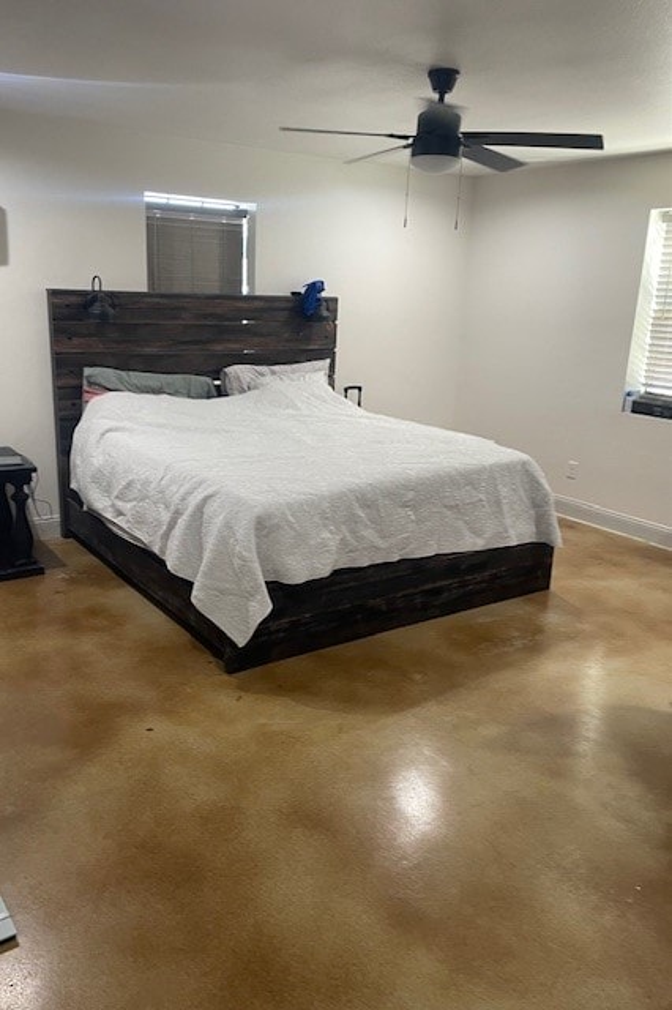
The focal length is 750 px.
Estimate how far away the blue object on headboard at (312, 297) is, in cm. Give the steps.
Endpoints: (315, 280), (308, 319)
Physical size ≈ 27.1 cm
Size in the image = √((315 − 308)² + (319 − 280)²) = 40 px
Depth = focal length × physical size / size in the image = 750 × 27.1 / 40 = 508.1 cm
